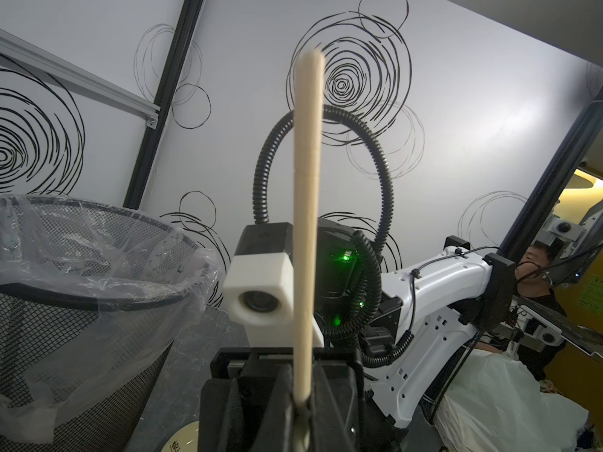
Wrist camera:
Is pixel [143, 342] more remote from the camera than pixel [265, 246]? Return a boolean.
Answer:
True
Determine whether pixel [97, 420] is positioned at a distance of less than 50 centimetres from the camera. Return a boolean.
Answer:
True
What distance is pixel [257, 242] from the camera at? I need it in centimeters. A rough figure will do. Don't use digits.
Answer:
Fourteen centimetres.
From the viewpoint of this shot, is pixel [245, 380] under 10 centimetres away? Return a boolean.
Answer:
False
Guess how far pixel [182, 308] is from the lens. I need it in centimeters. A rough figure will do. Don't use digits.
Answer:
Twenty-seven centimetres.
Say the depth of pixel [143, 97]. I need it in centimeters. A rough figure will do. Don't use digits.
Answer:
Sixty-seven centimetres.
